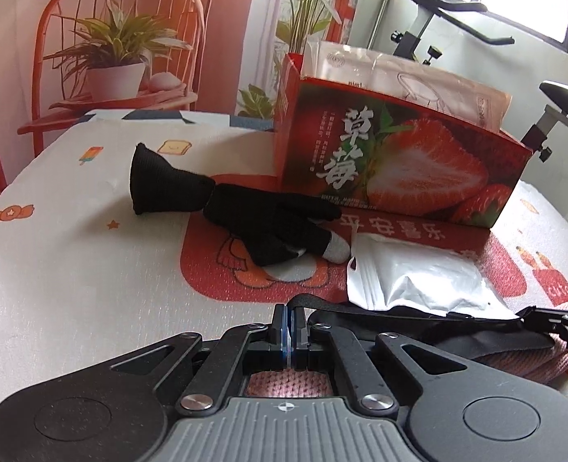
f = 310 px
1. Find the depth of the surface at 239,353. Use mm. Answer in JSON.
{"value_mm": 82}
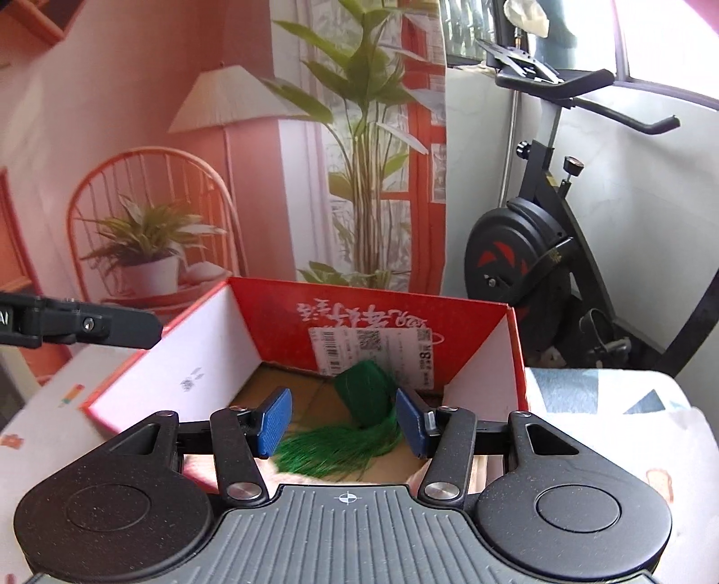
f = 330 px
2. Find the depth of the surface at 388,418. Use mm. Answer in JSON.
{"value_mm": 325}
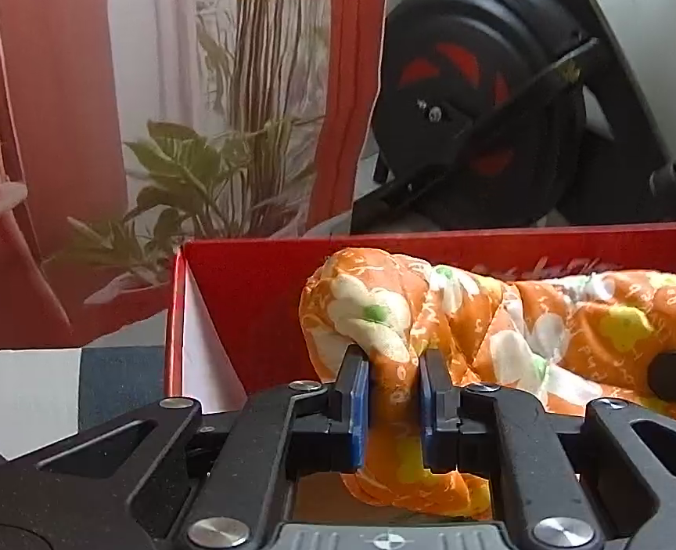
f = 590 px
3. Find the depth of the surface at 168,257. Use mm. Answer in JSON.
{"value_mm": 718}
